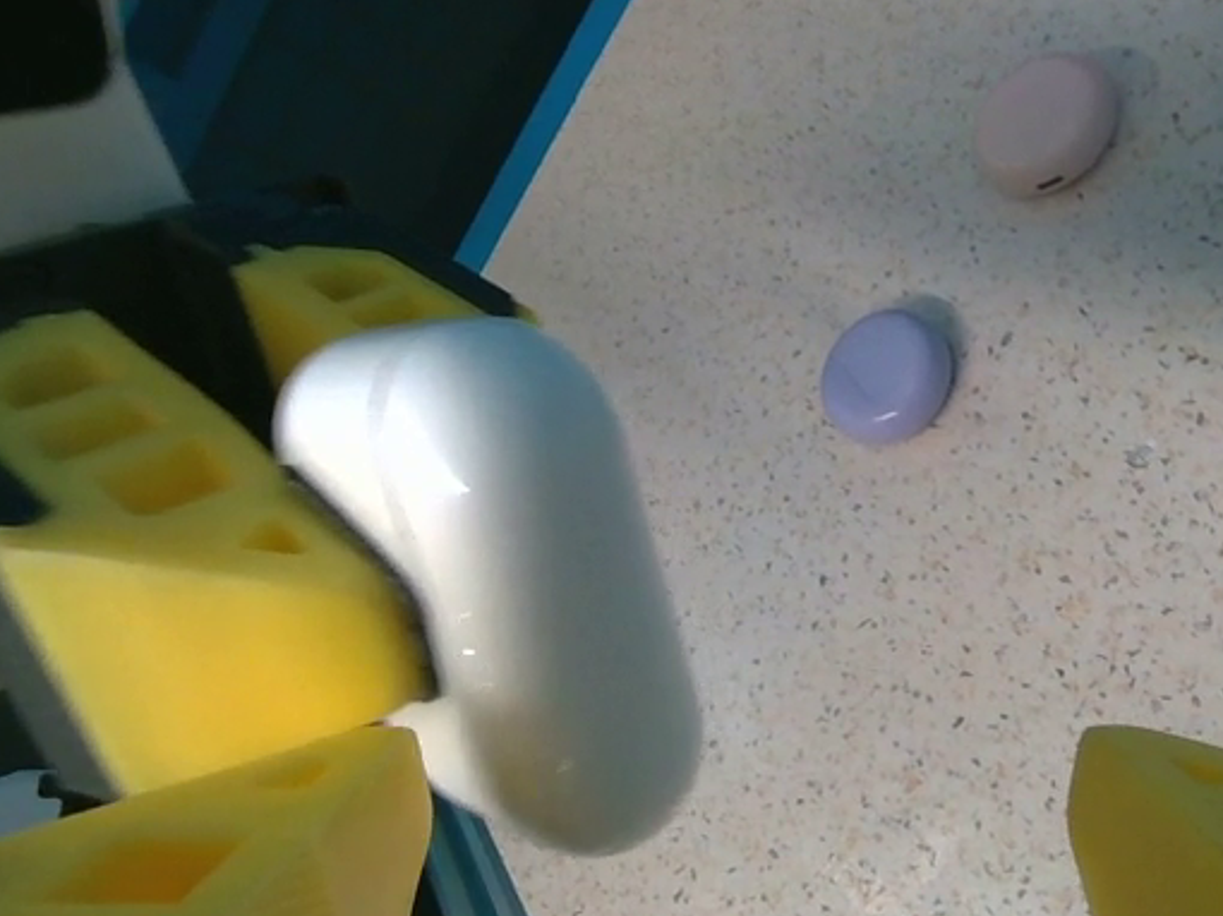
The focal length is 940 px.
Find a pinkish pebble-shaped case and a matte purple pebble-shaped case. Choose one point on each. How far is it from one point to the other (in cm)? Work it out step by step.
Pinkish pebble-shaped case: pixel (1046, 125), depth ~ 30.7 cm
Matte purple pebble-shaped case: pixel (886, 375), depth ~ 32.0 cm
Gap across the image ~ 9.6 cm
Depth gap = 32.0 - 30.7 = 1.3 cm
Distance = sqrt(gap across the image**2 + depth gap**2) = sqrt(9.6**2 + 1.3**2) = 9.7 cm
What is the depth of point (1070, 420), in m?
0.289
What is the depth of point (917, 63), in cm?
39.0
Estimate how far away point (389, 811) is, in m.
0.085
